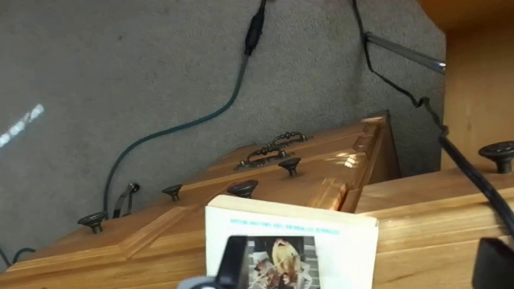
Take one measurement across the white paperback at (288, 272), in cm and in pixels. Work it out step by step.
Actual span: about 10.6 cm
Endpoints: (205, 261), (372, 284)
Apparent span = sqrt((372 - 205)^2 + (284 - 261)^2) = 169 px
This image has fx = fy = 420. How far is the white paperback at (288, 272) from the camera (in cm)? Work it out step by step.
Distance = focal length * actual span / apparent span = 420 * 10.6 / 169 = 26.3 cm
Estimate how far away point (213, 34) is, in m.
1.02
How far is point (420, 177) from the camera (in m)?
0.36
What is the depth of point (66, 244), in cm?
45.7
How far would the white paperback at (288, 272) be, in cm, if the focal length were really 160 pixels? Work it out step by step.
Distance = focal length * actual span / apparent span = 160 * 10.6 / 169 = 10.0 cm
